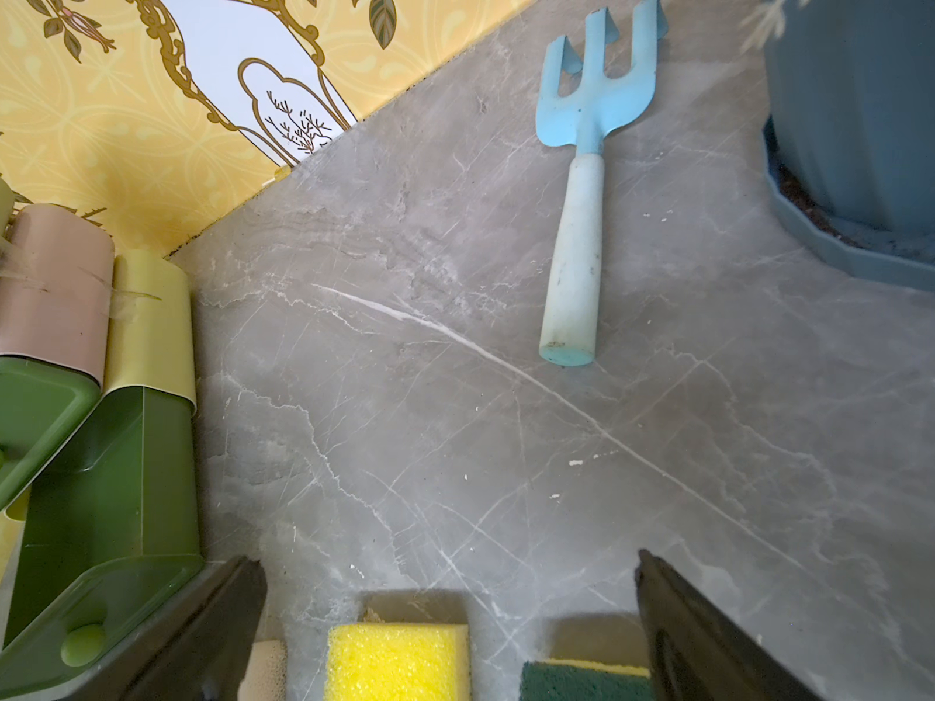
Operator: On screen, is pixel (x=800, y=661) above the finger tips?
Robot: No.
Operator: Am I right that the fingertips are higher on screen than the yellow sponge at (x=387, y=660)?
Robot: Yes.
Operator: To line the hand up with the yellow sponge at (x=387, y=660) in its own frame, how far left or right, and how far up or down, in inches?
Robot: The sideways and vertical offset from the gripper's axis to the yellow sponge at (x=387, y=660) is 0.9 inches to the left and 4.4 inches down.
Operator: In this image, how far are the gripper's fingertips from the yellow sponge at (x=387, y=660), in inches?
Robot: The yellow sponge at (x=387, y=660) is 4.8 inches away.
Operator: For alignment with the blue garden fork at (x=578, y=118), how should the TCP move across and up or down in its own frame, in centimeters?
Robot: In gripper coordinates, pointing the fingers straight at the blue garden fork at (x=578, y=118) calls for a shift of 7.6 centimeters to the right and 9.9 centimeters up.
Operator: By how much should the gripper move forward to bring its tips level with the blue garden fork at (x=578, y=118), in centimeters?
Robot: Approx. 18.8 centimeters.
